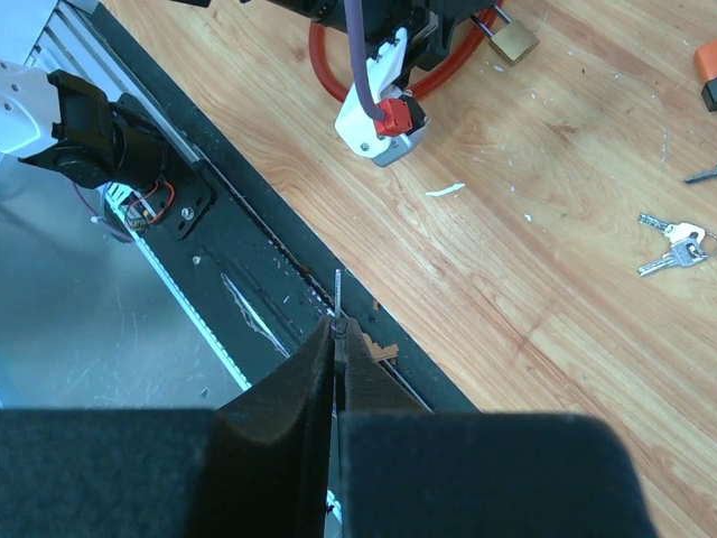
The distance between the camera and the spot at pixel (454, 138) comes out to 15.9 inches.
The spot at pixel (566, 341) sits 14.2 inches from the camera.
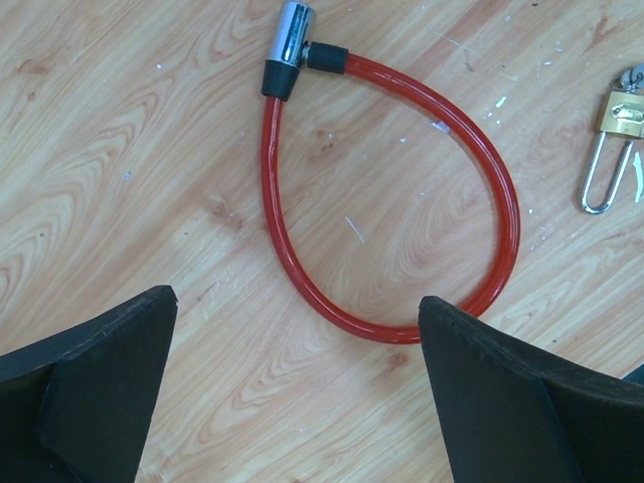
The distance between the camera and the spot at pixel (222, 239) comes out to 12.7 inches.
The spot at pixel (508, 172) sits 12.2 inches from the camera.
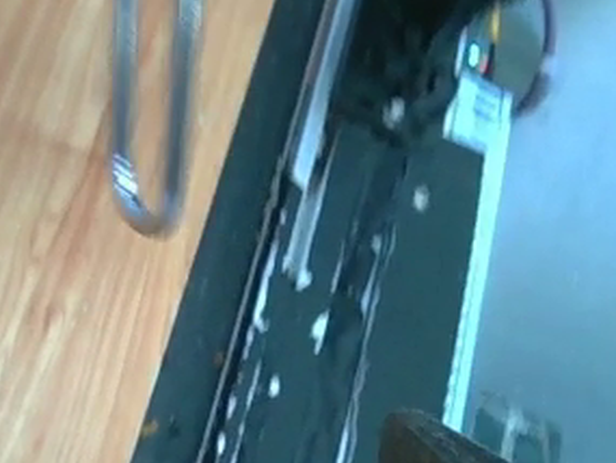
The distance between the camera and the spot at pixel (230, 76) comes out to 20.7 inches.
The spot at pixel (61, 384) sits 16.2 inches from the camera.
